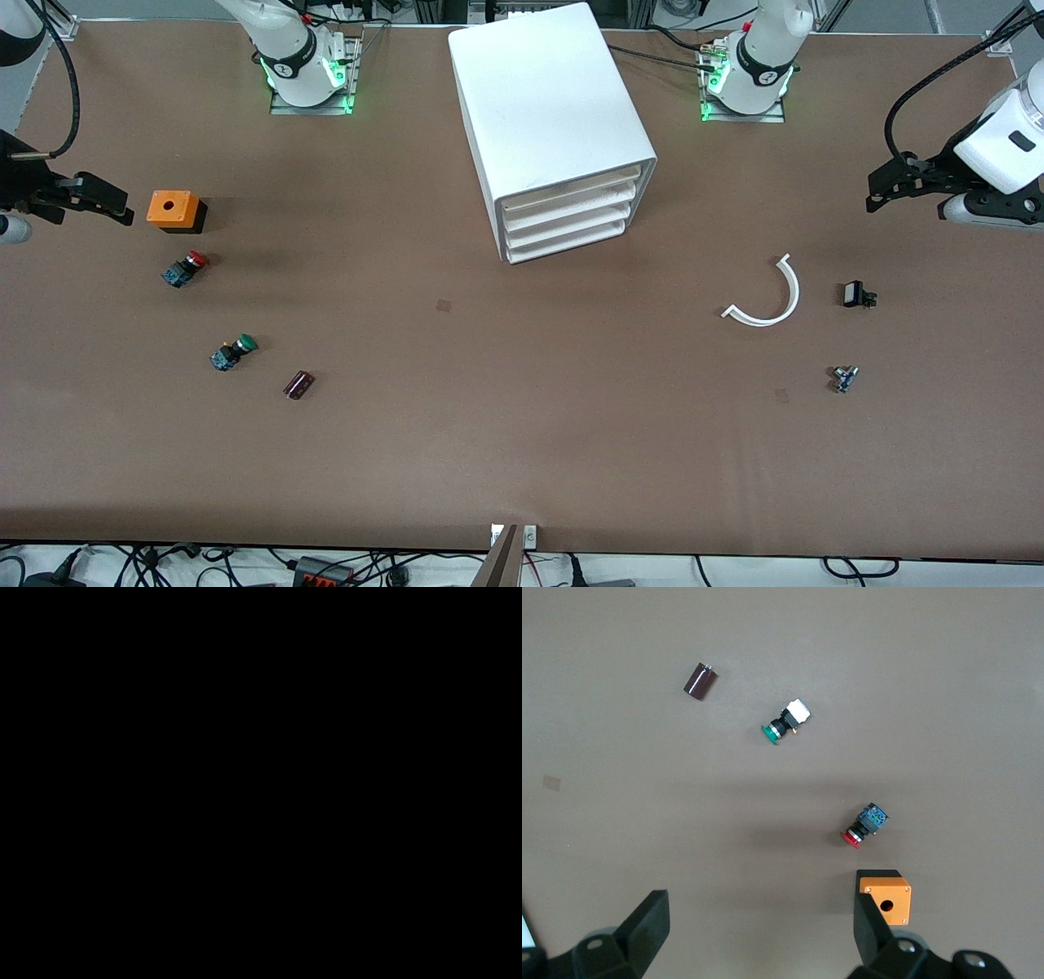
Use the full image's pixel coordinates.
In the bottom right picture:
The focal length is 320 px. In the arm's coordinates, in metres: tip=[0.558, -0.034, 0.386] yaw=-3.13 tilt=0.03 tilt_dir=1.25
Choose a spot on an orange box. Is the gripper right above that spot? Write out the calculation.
Orange box: at (886, 896)
Where the gripper would land: (778, 786)
Gap right in the image ≈ 0.177 m
Gap up in the image ≈ -0.175 m
Image right, in the arm's axes = (cos(yaw), sin(yaw)) = (cos(-3.13), sin(-3.13)) = (-1.000, -0.012)
Image up, in the arm's axes = (-sin(yaw), cos(yaw)) = (0.012, -1.000)
Move = gap right * image right + gap up * image up = 0.177 * (-1.000, -0.012) + (-0.175) * (0.012, -1.000) = (-0.179, 0.173) m
Target = tip + move = (0.558, -0.034) + (-0.179, 0.173) = (0.379, 0.139) m
Length of the move = sqrt((-0.179)^2 + 0.173^2) = 0.249 m
Lined up (within 0.02 m)? 0.249 >= 0.02, so no
